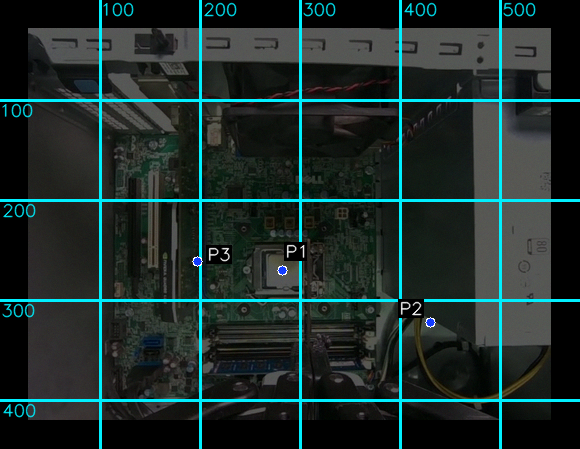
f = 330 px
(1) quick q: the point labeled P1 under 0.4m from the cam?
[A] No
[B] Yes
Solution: B
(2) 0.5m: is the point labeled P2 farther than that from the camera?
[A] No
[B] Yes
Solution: A
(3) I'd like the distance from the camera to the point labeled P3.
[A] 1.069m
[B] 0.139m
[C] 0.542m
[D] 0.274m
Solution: D
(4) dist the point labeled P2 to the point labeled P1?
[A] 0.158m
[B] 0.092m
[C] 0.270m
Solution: A
